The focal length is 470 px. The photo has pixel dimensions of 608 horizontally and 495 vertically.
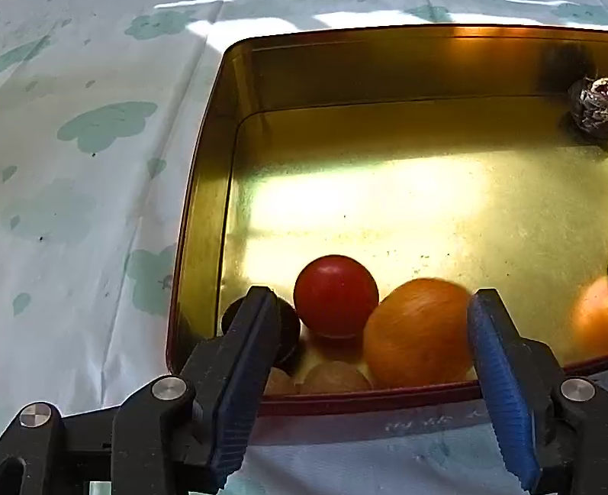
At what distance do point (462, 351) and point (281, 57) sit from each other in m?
0.167

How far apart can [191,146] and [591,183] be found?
0.697 ft

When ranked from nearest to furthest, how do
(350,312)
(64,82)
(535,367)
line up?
(535,367)
(350,312)
(64,82)

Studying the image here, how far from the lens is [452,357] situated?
131 mm

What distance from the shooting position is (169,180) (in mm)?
234

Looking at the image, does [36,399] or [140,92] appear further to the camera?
[140,92]

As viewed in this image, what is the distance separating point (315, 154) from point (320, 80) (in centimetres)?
4.1

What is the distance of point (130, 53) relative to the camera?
12.48 inches

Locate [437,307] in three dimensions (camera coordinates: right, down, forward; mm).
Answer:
(38, 18, 133)

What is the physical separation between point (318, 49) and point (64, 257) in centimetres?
16.4

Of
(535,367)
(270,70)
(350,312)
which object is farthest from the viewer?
(270,70)

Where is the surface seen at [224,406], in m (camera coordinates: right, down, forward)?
(-0.015, 0.029, 0.081)

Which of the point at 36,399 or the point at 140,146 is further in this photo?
the point at 140,146

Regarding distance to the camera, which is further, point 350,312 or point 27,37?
point 27,37

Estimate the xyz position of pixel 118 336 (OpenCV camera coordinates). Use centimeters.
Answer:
(-7.8, 3.9, 18.4)

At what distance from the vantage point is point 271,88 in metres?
0.238

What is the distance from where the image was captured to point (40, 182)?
0.800ft

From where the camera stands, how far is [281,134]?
24.3 centimetres

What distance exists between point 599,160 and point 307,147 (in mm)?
157

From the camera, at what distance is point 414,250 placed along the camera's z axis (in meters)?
0.195

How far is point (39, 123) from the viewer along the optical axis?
278 millimetres

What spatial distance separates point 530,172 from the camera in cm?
21.2

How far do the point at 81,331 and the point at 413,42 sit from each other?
211 millimetres
